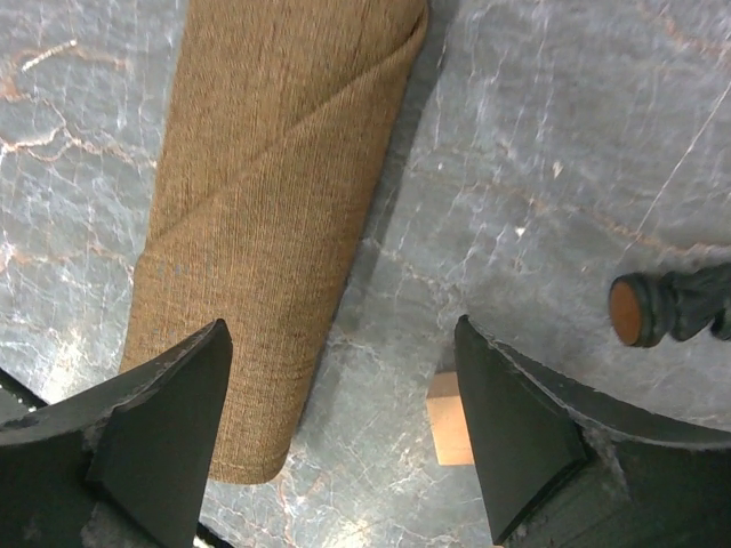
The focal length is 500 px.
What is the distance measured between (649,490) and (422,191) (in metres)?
0.139

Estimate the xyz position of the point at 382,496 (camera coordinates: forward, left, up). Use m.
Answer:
(0.207, -0.007, -0.093)

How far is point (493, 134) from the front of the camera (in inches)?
6.86

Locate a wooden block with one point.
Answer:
(450, 418)

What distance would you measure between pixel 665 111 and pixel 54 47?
0.246m

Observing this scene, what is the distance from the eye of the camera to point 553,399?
0.292 feet

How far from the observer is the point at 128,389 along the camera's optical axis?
9.0 cm

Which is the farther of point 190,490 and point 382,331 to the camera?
point 382,331

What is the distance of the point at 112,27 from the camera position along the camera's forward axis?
0.674 ft

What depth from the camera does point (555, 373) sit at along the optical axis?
0.104 meters

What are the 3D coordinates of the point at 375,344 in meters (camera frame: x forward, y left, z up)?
(0.198, -0.004, -0.028)

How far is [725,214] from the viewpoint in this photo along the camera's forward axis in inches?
6.33

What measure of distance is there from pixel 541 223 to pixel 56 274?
8.69 inches

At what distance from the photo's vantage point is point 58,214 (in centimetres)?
22.7

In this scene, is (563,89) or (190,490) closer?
(190,490)

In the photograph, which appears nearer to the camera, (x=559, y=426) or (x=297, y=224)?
(x=559, y=426)

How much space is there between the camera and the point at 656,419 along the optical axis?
0.266 feet

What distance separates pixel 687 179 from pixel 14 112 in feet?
0.920
